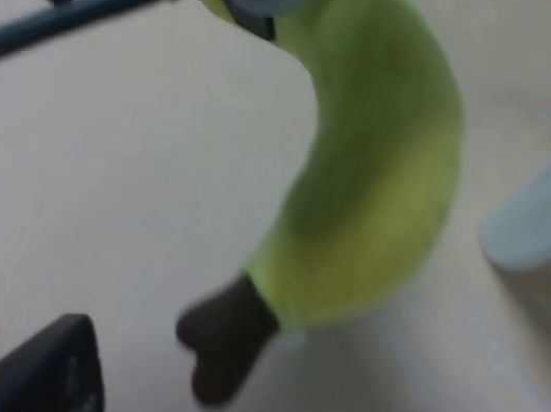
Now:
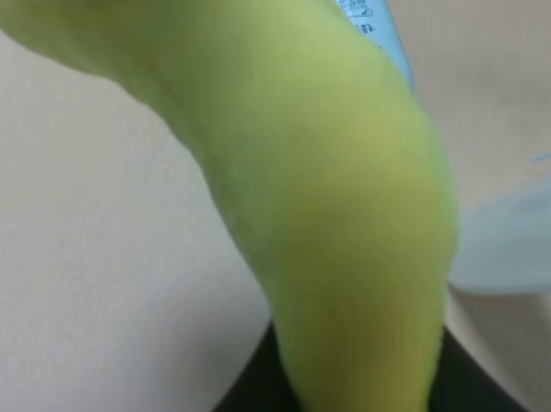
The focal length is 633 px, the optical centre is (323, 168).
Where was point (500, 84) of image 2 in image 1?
[529, 104]
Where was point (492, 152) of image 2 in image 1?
[524, 157]
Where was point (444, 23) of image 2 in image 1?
[481, 57]
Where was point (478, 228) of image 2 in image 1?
[514, 206]
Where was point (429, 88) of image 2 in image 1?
[471, 107]
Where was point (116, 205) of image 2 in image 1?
[225, 194]
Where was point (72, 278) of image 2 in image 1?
[193, 248]
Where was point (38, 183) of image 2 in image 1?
[167, 177]
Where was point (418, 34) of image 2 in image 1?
[460, 66]
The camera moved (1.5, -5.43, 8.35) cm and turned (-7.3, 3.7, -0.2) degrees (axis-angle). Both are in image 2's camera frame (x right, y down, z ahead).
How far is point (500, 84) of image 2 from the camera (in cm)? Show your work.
Match in image 1: (529, 104)
Lens distortion: small
Corrected for the turn = (529, 104) rotated by (7.3, -3.7, 0.2) degrees = (489, 24)
Disparity in y = 24 − 84 = -60 px
Pixels from centre = 24 − 168 = -144 px
Depth = (focal length × move down − pixels from centre × move ahead) ÷ disparity = (633 × (-5.43) − (-144) × 8.35) ÷ (-60) = (-3437.19 − (-1202.4)) ÷ (-60) = -2234.79 ÷ (-60) = 37.2 cm
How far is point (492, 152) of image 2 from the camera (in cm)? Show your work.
Match in image 1: (524, 157)
Lens distortion: small
Corrected for the turn = (524, 157) rotated by (7.3, -3.7, 0.2) degrees = (482, 77)
Disparity in y = 77 − 152 = -75 px
Pixels from centre = 77 − 168 = -91 px
Depth = (focal length × move down − pixels from centre × move ahead) ÷ disparity = (633 × (-5.43) − (-91) × 8.35) ÷ (-75) = (-3437.19 − (-759.85)) ÷ (-75) = -2677.34 ÷ (-75) = 35.7 cm
